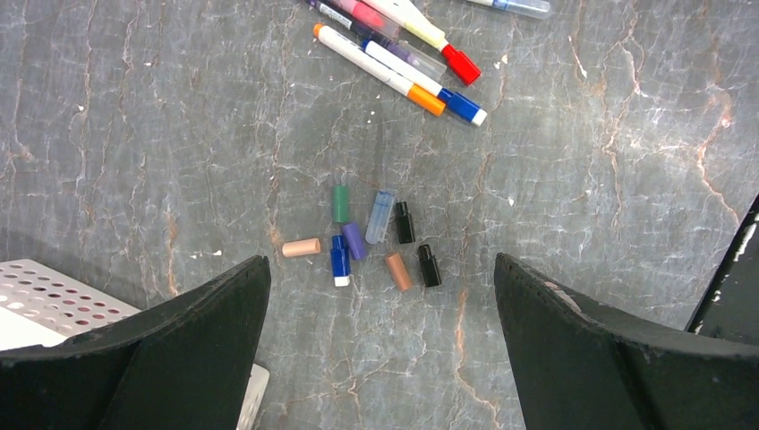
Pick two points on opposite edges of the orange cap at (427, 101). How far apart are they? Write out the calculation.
Physical size ≈ 3.1 cm
Opposite edges: (410, 89), (443, 112)
Size in the image = √((443 - 410)² + (112 - 89)²) = 40 px
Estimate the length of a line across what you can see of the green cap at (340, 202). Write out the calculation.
Physical size ≈ 3.1 cm
Opposite edges: (340, 184), (340, 223)
Size in the image = 223 - 184 = 39 px
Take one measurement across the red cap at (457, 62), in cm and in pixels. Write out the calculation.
Physical size ≈ 3.5 cm
Opposite edges: (443, 48), (475, 80)
Size in the image = √((475 - 443)² + (80 - 48)²) = 45 px
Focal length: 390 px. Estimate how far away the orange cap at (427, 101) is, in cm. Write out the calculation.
Distance from the camera = focal length × physical size / size in the image = 390 × 3.1 / 40 = 30.2 cm
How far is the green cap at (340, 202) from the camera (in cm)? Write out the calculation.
Distance from the camera = focal length × physical size / size in the image = 390 × 3.1 / 39 = 31.0 cm
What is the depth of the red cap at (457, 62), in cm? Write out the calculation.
Distance from the camera = focal length × physical size / size in the image = 390 × 3.5 / 45 = 30.3 cm
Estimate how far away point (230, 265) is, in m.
0.345
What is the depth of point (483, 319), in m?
0.318
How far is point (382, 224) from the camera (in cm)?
31.6
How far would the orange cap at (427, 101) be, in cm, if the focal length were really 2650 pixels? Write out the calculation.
Distance from the camera = focal length × physical size / size in the image = 2650 × 3.1 / 40 = 205.4 cm
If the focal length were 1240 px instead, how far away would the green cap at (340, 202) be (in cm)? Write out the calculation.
Distance from the camera = focal length × physical size / size in the image = 1240 × 3.1 / 39 = 98.6 cm
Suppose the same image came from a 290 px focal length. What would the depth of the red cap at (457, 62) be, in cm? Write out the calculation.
Distance from the camera = focal length × physical size / size in the image = 290 × 3.5 / 45 = 22.6 cm
